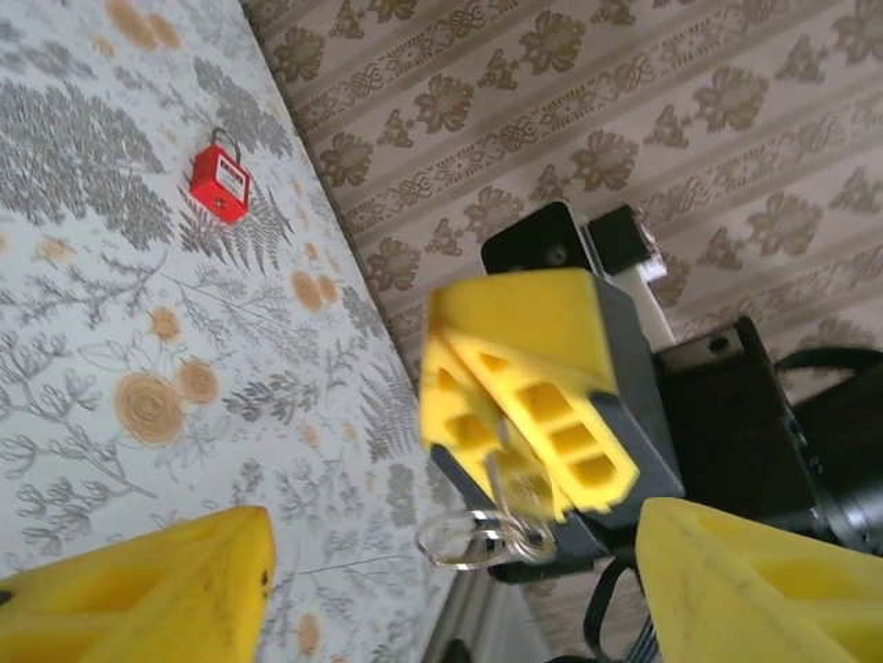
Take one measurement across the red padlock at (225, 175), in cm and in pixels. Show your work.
True size ≈ 4.4 cm
Edges: (194, 172), (250, 178)
Size in pixels = √((250 - 194)² + (178 - 172)²) = 56 px
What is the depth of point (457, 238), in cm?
63.4
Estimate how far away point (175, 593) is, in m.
0.07
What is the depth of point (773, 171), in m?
0.55
